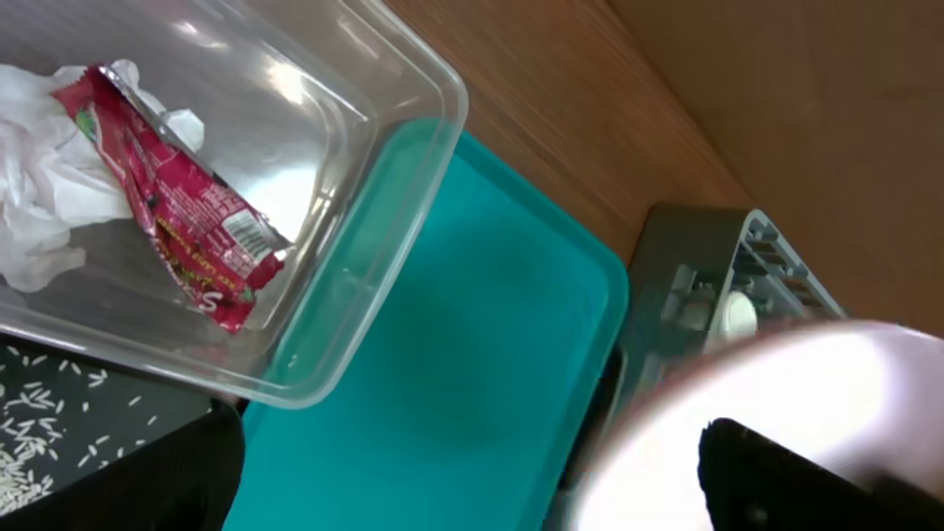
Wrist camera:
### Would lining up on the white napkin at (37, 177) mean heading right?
no

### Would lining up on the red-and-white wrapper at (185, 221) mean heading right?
no

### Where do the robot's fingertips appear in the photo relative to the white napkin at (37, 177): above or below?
below

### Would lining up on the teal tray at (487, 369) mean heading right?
yes

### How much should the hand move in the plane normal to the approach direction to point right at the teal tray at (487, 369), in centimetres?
right: 1 cm, down: 19 cm

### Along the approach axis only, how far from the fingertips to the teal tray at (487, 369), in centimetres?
about 26 cm

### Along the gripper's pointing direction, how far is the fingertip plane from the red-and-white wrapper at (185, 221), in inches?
about 6 in

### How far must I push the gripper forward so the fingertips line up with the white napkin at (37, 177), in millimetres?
about 132 mm

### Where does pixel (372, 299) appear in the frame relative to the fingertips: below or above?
above

